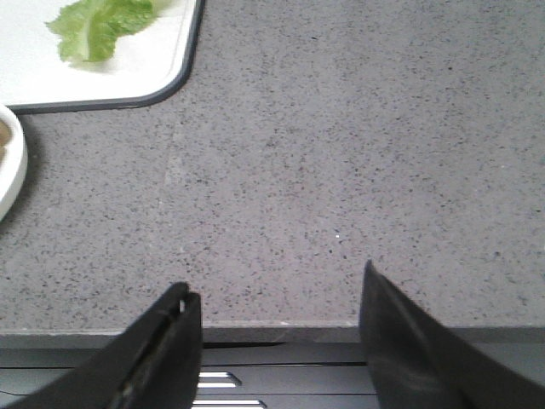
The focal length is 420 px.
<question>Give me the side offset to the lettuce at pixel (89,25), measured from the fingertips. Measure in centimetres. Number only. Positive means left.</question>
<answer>+18.0</answer>
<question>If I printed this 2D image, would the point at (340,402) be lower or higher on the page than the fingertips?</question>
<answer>lower</answer>
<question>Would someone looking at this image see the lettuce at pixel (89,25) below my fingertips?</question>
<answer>no</answer>
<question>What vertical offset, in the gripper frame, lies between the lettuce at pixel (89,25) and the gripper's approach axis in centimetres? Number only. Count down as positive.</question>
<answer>-8.0</answer>
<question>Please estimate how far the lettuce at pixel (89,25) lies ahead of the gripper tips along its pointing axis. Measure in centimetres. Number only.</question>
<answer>34.2</answer>
